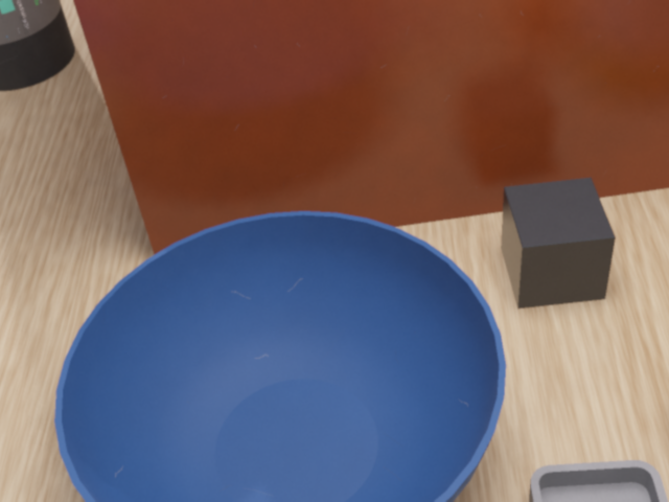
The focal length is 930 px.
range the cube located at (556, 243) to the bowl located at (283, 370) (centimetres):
15.6
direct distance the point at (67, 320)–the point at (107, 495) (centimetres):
16.2
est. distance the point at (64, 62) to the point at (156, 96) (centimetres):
27.9
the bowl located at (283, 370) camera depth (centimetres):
48.7
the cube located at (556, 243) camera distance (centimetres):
47.6
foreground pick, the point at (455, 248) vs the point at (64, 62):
point at (455, 248)
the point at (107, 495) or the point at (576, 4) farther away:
point at (576, 4)
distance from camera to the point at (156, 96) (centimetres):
48.2
